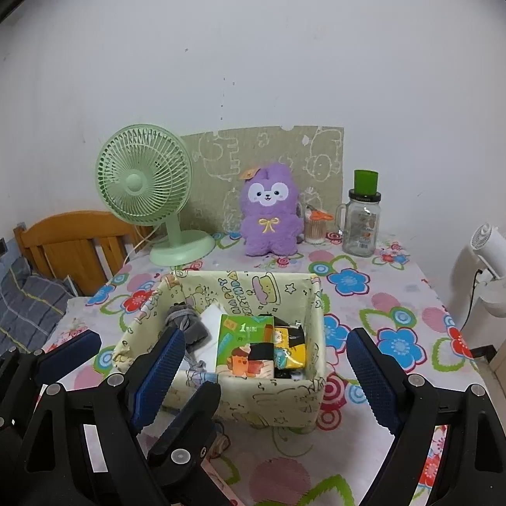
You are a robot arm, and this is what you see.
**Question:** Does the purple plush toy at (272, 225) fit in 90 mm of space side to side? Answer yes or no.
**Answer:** No.

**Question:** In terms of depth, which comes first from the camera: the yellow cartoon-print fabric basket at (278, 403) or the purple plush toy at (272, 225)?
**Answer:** yellow cartoon-print fabric basket

